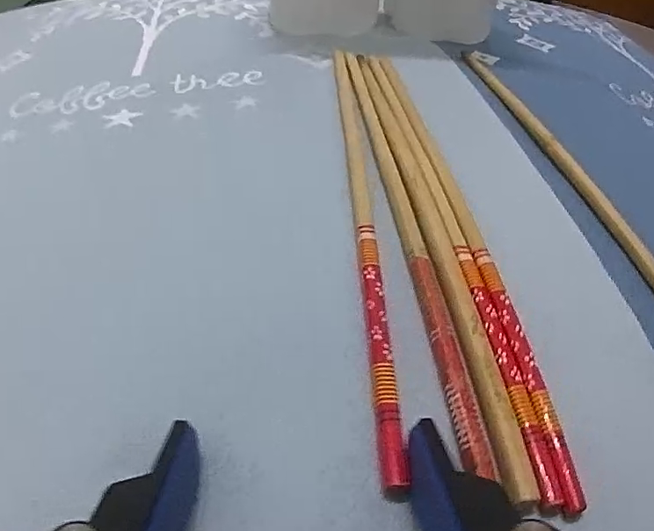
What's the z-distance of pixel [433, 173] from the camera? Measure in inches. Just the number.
7.9
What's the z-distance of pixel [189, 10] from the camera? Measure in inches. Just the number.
12.9
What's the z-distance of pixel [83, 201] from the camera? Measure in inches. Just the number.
7.2
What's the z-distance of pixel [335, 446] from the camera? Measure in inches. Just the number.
4.9
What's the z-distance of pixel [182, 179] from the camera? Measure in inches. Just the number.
7.7
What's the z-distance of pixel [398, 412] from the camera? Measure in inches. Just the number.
5.1
